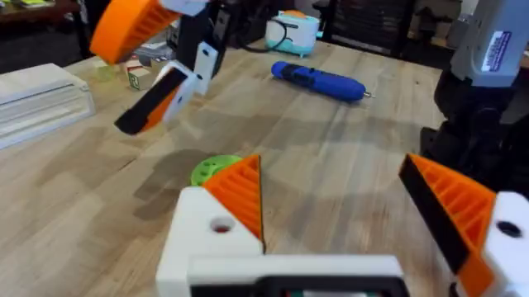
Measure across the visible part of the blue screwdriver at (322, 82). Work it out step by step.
Real size ~ 4.2 cm
Endpoints: (319, 92), (326, 72)
Size in the image = sqrt((326 - 319)**2 + (92 - 72)**2) = 21 px
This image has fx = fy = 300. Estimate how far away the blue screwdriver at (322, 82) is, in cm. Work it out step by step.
Distance from the camera = focal length * real size / size in the image = 300 * 4.2 / 21 = 60.0 cm
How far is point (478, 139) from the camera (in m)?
0.403
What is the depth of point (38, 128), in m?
0.433
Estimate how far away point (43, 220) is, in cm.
32.3
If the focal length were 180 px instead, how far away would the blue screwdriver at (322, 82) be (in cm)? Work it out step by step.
Distance from the camera = focal length * real size / size in the image = 180 * 4.2 / 21 = 36.0 cm
